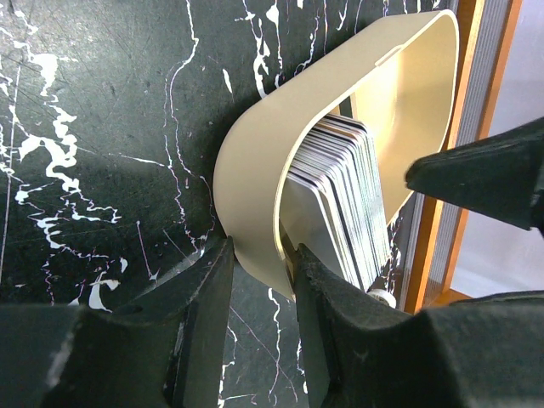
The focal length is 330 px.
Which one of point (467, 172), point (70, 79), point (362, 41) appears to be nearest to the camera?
point (70, 79)

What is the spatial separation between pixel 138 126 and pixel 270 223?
5.8cm

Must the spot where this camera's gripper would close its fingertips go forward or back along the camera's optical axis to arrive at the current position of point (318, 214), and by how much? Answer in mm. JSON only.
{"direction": "back", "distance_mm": 27}

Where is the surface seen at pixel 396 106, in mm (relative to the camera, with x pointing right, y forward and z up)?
(99, 252, 76)

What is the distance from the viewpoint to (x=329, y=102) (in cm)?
12.5

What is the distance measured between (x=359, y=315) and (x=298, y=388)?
25.1cm

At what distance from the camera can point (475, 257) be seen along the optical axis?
57.0cm

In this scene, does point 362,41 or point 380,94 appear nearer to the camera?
point 362,41

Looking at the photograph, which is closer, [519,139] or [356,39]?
[519,139]

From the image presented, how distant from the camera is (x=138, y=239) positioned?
0.13 metres

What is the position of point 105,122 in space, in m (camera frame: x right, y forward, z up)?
(-0.053, 0.109, 0.027)

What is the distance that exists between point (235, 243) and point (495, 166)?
0.392 feet

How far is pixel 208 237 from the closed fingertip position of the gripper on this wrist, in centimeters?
2.7

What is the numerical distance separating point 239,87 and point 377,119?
0.13 metres

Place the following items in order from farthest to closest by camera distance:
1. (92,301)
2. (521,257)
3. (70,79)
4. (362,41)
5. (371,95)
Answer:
1. (521,257)
2. (371,95)
3. (362,41)
4. (92,301)
5. (70,79)

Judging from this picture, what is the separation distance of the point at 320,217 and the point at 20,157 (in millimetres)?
96

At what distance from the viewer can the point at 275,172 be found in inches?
4.55

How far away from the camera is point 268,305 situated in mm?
212

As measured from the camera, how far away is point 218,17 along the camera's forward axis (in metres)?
0.13

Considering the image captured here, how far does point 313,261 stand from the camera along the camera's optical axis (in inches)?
4.59

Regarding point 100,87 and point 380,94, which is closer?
point 100,87

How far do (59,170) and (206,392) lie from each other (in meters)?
0.08

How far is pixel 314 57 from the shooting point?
0.18 m

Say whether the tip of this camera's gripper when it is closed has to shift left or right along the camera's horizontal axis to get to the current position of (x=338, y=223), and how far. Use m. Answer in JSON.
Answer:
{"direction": "right", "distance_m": 0.030}

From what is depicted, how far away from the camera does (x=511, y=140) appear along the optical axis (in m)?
0.14

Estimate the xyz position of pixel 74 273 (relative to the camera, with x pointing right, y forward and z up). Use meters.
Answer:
(-0.066, 0.115, -0.023)

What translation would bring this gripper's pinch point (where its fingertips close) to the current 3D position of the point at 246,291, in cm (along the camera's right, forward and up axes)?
(-0.9, 4.1, -2.9)
